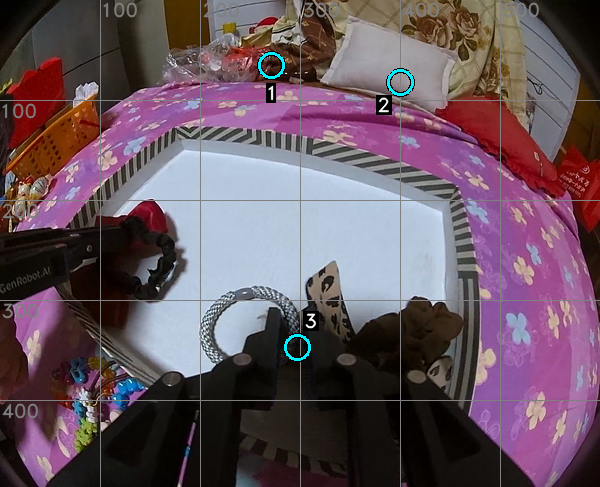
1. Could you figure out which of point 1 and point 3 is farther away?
point 1
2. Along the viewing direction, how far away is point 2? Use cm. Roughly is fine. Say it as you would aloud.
forty-eight centimetres
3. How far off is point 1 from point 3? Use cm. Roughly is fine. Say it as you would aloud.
eighty-six centimetres
